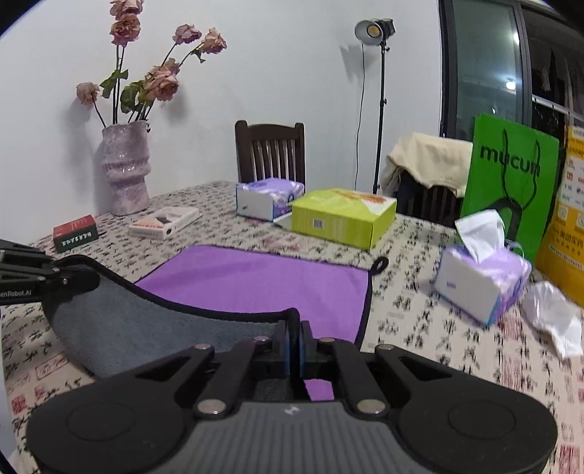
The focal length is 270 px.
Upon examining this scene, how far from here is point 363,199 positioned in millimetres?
539

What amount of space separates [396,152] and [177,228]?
44.04 inches

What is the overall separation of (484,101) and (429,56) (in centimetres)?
50.4

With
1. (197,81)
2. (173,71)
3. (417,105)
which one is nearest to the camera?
(173,71)

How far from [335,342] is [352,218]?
0.370m

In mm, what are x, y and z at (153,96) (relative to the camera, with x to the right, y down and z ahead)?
(-303, -360, 449)

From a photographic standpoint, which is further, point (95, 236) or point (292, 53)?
point (292, 53)

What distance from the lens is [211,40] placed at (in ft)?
1.746

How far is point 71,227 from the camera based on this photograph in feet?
1.448

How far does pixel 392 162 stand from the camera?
3.957 ft

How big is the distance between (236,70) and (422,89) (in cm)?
131.4

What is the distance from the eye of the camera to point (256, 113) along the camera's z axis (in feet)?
3.355

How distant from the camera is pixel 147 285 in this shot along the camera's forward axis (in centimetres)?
32.0

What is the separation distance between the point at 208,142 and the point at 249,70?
0.373 metres

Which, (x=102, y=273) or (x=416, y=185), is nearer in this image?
(x=102, y=273)

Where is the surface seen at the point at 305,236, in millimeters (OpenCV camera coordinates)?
(22, -48, 495)

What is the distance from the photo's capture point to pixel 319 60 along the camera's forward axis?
121.6 cm

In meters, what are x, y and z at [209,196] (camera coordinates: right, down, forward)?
(-0.248, -0.195, 0.763)

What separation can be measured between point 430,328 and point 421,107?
1.807 metres

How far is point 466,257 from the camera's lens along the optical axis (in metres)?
0.288

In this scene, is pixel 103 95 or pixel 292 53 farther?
pixel 292 53

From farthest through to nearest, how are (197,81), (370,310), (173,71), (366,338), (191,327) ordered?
1. (197,81)
2. (173,71)
3. (370,310)
4. (366,338)
5. (191,327)

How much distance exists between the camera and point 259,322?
0.587 ft
